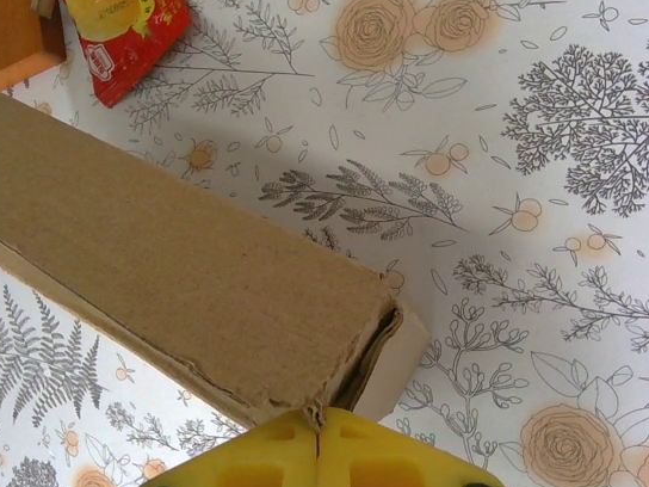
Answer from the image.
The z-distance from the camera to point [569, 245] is 0.208 m.
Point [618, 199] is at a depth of 0.201 m.
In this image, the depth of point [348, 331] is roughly 0.093 m.
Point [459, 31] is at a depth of 0.225 m.
